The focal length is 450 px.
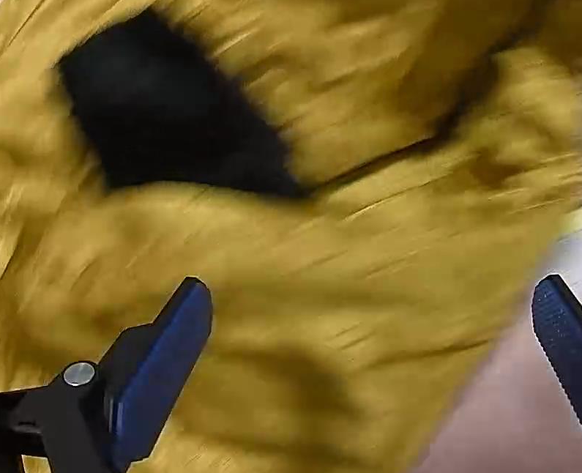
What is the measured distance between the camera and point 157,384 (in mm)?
91

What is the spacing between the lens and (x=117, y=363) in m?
0.09

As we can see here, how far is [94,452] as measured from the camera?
6.3 centimetres

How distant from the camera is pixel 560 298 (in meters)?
0.09

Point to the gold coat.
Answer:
[262,269]
